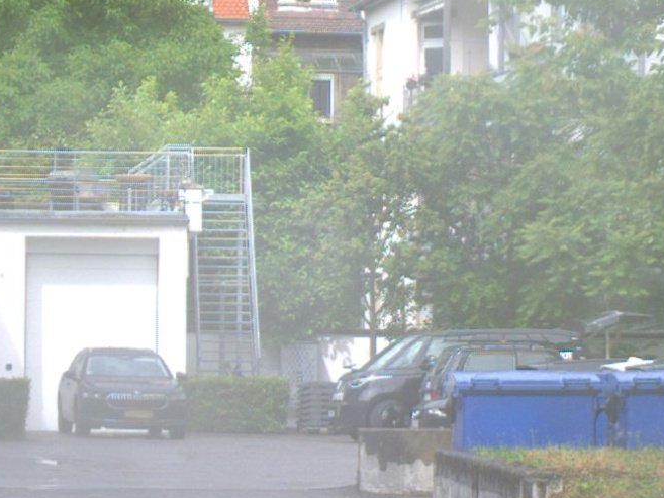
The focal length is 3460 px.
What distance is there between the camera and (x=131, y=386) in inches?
2224

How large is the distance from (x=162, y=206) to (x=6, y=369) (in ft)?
70.9

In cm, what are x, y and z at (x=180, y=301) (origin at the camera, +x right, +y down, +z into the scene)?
(-282, 97, 6426)

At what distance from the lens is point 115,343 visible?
210 ft

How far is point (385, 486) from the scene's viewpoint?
34.5 meters

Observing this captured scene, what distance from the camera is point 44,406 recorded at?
2099 inches

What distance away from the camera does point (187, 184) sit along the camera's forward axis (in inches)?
2957

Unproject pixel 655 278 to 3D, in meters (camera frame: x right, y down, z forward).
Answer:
(6.29, 0.56, 67.67)

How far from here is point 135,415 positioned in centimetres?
5642

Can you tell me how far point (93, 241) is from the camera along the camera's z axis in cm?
6411

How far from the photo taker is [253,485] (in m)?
34.4

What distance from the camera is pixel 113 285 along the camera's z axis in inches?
2527

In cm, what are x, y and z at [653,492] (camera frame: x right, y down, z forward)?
(202, 152, 2186)

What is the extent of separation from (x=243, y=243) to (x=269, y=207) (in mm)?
2531
